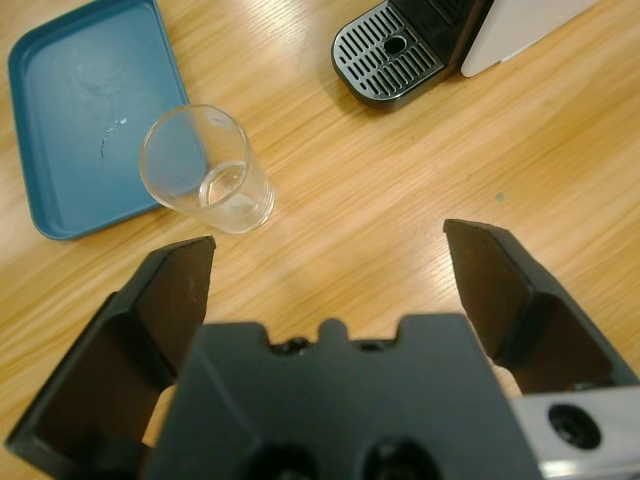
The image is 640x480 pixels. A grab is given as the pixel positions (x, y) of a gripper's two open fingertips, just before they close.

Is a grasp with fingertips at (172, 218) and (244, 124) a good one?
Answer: Yes

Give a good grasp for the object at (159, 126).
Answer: [[163, 212], [252, 127]]

